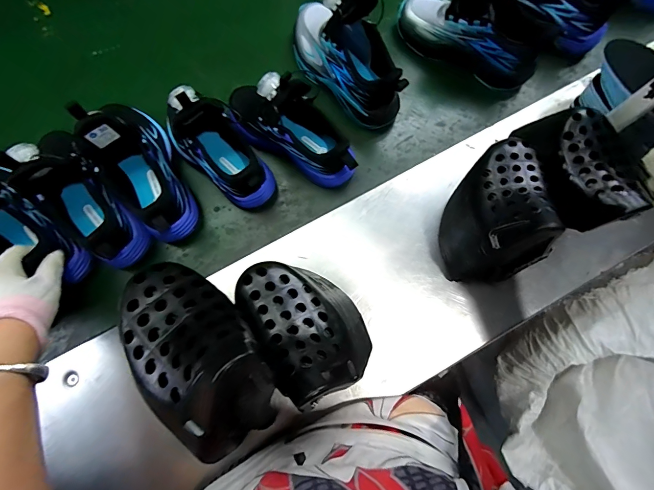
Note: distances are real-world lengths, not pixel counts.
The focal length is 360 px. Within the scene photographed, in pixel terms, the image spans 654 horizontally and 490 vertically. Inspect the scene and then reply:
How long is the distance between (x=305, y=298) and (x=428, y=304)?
20.7cm

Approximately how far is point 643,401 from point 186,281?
0.658m

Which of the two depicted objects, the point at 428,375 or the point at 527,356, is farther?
the point at 527,356

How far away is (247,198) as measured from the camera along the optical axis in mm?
455

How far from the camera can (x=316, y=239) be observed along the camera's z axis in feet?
1.519

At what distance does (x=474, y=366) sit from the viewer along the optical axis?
0.738m

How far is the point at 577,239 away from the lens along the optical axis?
43.4 cm

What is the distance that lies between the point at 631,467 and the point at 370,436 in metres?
0.449

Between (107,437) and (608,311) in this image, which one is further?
(608,311)

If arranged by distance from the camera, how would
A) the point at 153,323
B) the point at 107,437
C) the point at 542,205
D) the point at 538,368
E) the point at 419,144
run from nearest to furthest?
the point at 153,323, the point at 542,205, the point at 107,437, the point at 419,144, the point at 538,368

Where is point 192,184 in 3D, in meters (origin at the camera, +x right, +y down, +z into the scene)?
(-0.188, -0.085, 0.496)

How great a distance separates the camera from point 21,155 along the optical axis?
38.0cm

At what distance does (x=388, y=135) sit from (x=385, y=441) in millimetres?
387

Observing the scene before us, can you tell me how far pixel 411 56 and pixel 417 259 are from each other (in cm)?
33.0

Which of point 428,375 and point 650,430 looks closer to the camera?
point 428,375

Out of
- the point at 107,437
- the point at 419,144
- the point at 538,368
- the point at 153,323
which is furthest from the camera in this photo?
the point at 538,368

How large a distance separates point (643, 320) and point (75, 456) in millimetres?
768

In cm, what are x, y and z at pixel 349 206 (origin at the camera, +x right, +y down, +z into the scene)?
(3.0, -5.1, 46.3)

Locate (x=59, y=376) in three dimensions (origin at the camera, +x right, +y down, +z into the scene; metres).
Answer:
(-0.322, 0.159, 0.429)

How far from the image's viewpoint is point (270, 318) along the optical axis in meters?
0.293

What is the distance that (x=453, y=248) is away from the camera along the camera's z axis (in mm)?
417

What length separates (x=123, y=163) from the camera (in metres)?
0.478

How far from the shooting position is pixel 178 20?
73.2 centimetres
